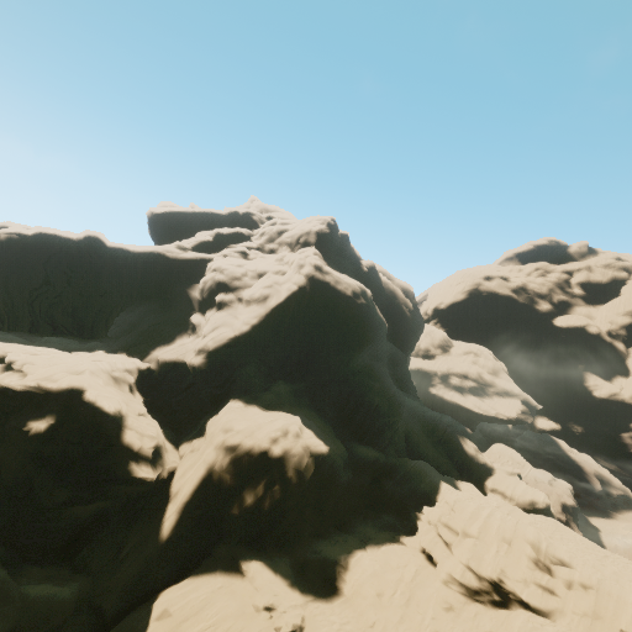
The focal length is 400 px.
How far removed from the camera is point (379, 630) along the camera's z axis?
66.0 ft

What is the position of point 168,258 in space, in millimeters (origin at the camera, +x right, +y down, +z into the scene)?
(-17018, -6584, 45843)

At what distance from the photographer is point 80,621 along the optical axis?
20881mm

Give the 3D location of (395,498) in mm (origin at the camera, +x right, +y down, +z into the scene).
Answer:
(6639, 15185, 32703)

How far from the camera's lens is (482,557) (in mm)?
23735

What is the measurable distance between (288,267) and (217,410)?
798 inches

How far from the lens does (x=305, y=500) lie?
27.4 meters

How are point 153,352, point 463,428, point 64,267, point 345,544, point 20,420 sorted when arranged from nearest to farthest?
point 20,420
point 345,544
point 153,352
point 64,267
point 463,428

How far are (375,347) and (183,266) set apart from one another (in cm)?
2518

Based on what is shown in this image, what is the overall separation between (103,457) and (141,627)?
9.25m

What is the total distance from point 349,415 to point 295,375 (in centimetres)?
684

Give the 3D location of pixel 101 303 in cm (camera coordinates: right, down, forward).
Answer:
(-2484, -146, 4610)

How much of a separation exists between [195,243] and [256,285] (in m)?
13.2

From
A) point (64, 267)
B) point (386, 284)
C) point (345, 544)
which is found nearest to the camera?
point (345, 544)

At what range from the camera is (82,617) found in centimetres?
2112

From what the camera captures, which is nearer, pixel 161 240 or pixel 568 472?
pixel 161 240

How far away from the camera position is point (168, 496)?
2601 centimetres

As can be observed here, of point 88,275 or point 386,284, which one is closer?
point 88,275

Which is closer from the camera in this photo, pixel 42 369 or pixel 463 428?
pixel 42 369

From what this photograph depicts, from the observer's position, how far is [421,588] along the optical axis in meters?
22.3

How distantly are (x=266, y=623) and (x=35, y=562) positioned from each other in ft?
51.5

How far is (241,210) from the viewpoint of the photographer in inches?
2499

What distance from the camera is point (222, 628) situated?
19.2 meters
